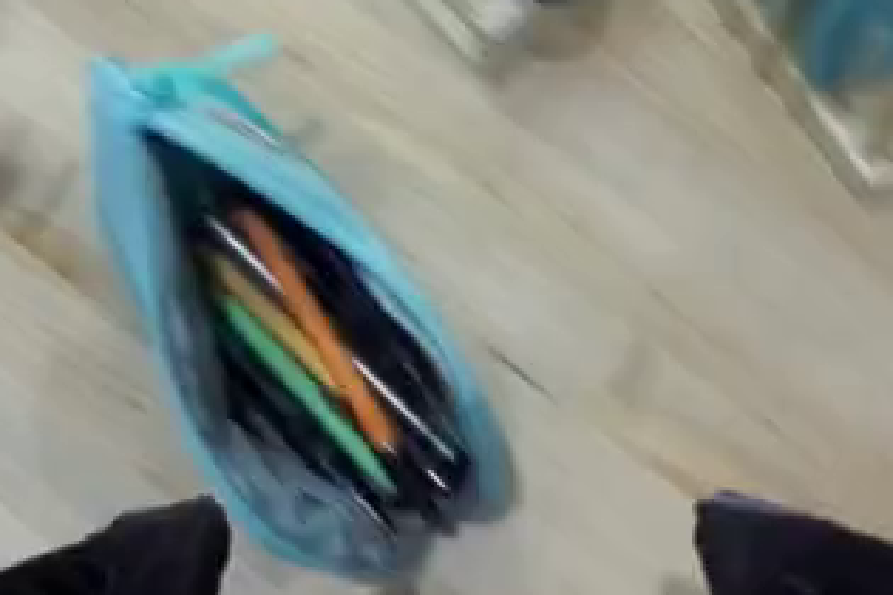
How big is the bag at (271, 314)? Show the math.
Actual size ≈ 22.2 cm
Opposite edges: (118, 61), (418, 555)
Apparent size = √((418 − 118)² + (555 − 61)²) = 578 px
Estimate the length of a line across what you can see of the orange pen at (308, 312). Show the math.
Actual size ≈ 11.3 cm
Opposite edges: (245, 209), (392, 451)
Apparent size = √((392 − 245)² + (451 − 209)²) = 283 px
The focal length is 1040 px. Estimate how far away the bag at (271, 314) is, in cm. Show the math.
Distance = focal length × actual size ÷ apparent size = 1040 × 22.2 ÷ 578 = 39.9 cm
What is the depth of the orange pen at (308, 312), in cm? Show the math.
Distance = focal length × actual size ÷ apparent size = 1040 × 11.3 ÷ 283 = 41.5 cm
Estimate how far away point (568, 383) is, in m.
0.449
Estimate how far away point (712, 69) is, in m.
0.474
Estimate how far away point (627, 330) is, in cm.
45.3
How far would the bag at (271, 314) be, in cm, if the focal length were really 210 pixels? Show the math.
Distance = focal length × actual size ÷ apparent size = 210 × 22.2 ÷ 578 = 8.1 cm
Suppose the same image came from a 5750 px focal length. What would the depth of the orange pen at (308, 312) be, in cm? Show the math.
Distance = focal length × actual size ÷ apparent size = 5750 × 11.3 ÷ 283 = 229.6 cm
